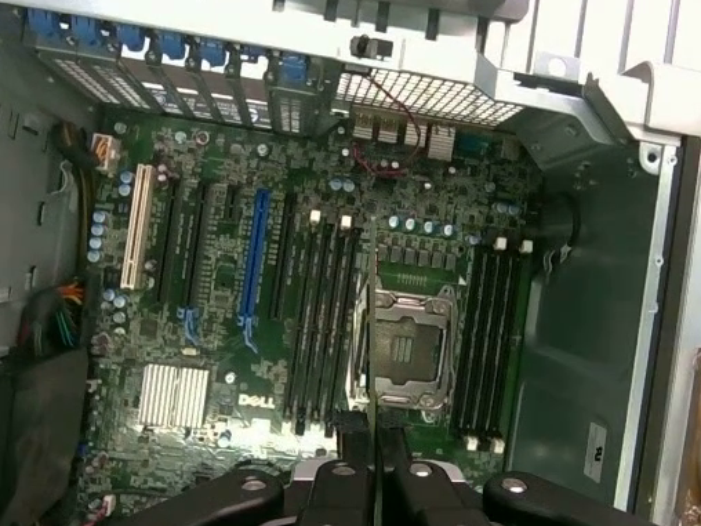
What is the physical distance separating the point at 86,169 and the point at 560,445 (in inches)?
14.13

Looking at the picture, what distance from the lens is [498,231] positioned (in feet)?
1.345

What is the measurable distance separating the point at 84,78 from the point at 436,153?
226mm

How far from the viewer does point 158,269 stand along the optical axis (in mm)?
379

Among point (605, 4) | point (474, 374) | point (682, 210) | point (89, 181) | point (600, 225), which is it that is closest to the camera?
point (682, 210)

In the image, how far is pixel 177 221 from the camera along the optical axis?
385 mm

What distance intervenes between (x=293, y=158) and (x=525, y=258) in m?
0.189

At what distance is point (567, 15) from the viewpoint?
1.438ft

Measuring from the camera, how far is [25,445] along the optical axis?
28.5 cm

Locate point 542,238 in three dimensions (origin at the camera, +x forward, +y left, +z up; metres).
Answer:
(0.406, -0.144, 0.019)

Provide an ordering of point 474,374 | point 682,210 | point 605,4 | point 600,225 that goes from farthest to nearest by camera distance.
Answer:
1. point 605,4
2. point 474,374
3. point 600,225
4. point 682,210

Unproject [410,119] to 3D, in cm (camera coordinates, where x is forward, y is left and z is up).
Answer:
(37.3, -4.1, 9.8)

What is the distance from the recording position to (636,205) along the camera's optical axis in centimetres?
28.5

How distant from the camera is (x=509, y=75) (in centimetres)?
27.1

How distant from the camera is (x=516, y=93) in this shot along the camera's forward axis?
10.70 inches

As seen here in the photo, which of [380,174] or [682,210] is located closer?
[682,210]

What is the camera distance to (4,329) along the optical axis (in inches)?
11.66

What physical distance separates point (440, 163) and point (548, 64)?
0.138 metres

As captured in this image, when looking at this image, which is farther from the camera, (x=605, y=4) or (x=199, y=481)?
(x=605, y=4)

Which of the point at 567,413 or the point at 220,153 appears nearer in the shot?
the point at 567,413

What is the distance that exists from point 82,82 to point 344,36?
0.577 feet

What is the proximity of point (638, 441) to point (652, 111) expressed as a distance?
6.37 inches

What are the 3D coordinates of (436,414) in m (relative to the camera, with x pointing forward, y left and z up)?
(0.407, -0.065, -0.114)
